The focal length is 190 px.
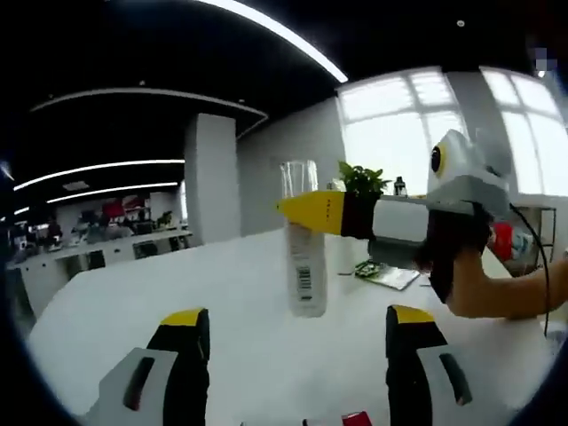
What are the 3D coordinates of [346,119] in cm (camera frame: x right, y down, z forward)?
(74.2, -145.1, 226.4)

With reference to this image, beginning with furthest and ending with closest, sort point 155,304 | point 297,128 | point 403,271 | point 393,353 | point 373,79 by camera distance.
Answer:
point 297,128
point 373,79
point 403,271
point 155,304
point 393,353

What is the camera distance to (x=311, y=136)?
2588 mm

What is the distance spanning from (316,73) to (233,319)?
9.702 feet

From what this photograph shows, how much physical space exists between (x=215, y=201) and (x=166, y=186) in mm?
3012

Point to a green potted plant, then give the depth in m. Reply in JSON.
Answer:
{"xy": [362, 180], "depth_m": 0.895}

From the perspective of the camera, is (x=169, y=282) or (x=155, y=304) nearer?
(x=155, y=304)

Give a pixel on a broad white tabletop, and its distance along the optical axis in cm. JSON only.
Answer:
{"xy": [222, 293], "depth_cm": 33.7}

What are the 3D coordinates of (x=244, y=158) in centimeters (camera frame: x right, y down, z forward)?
(-101.7, -134.4, 364.6)

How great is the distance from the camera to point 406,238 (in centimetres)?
8.6

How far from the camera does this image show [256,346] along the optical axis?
181mm

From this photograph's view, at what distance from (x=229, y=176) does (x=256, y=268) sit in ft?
8.50

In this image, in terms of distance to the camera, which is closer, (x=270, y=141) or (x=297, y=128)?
(x=297, y=128)

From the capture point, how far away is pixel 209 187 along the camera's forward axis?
2.53m

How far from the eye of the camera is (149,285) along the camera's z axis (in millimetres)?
364

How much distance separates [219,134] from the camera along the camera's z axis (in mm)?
2603

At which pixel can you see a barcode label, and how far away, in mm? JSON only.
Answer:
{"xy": [305, 284], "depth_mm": 139}

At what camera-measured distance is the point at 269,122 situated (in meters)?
3.10

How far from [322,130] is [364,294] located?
264.7 centimetres

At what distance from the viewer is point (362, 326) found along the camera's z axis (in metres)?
0.20
